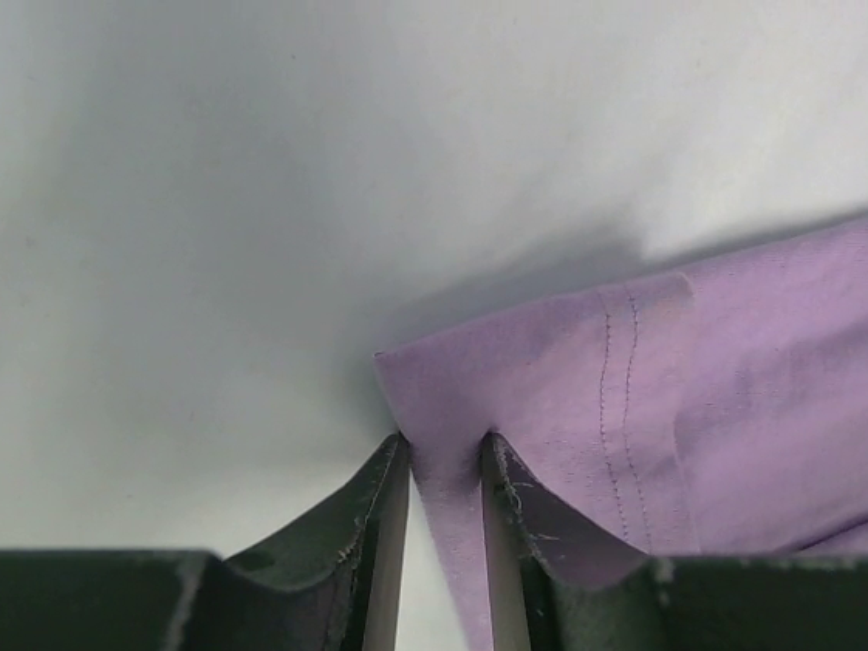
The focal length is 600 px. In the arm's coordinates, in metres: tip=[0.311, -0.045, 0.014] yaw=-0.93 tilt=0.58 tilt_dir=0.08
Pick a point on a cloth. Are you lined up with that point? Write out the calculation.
Cloth: pixel (741, 401)
Where the gripper would land: (441, 441)
Error right in the picture ≈ 0.090 m
Error up in the picture ≈ -0.003 m
Picture right, in the arm's axes = (cos(yaw), sin(yaw)) = (cos(-0.93), sin(-0.93)) = (0.598, -0.802)
Picture up, in the arm's axes = (-sin(yaw), cos(yaw)) = (0.802, 0.598)
Move = error right × picture right + error up × picture up = 0.090 × (0.598, -0.802) + (-0.003) × (0.802, 0.598) = (0.051, -0.074) m
Goal = tip + move = (0.311, -0.045) + (0.051, -0.074) = (0.362, -0.119) m
Distance to move = √(0.051² + (-0.074)²) = 0.090 m
Lined up (within 0.02 m)? 0.090 ≥ 0.02, so no
